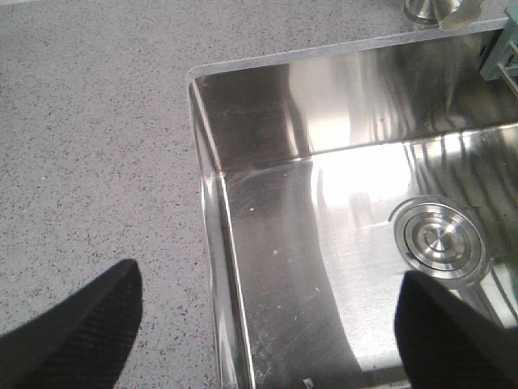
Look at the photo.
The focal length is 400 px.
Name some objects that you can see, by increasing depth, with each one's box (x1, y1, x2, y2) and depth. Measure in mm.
1. metal sink drain strainer: [394, 202, 485, 279]; 524 mm
2. stainless steel sink: [189, 24, 518, 389]; 578 mm

